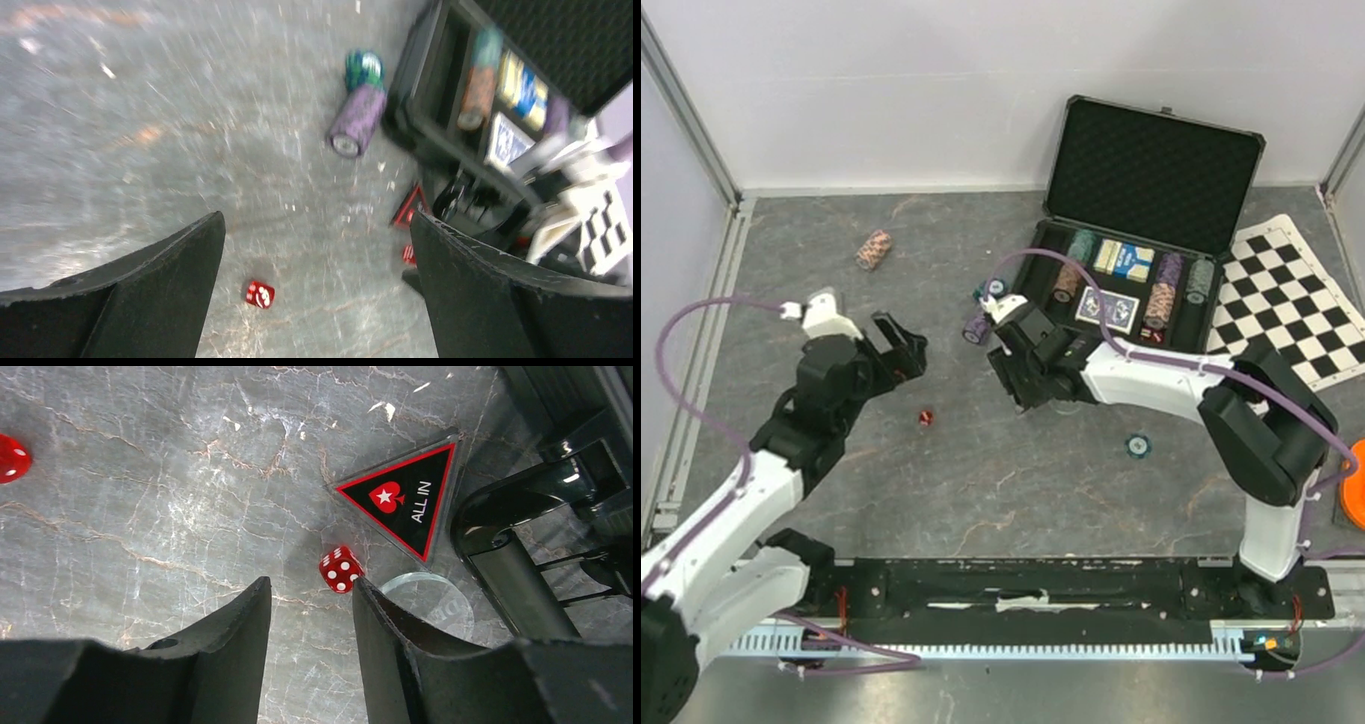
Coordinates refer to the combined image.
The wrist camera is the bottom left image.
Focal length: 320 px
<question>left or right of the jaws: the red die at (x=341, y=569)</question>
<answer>right</answer>
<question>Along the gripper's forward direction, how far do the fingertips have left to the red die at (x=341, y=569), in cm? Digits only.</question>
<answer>1.2</answer>
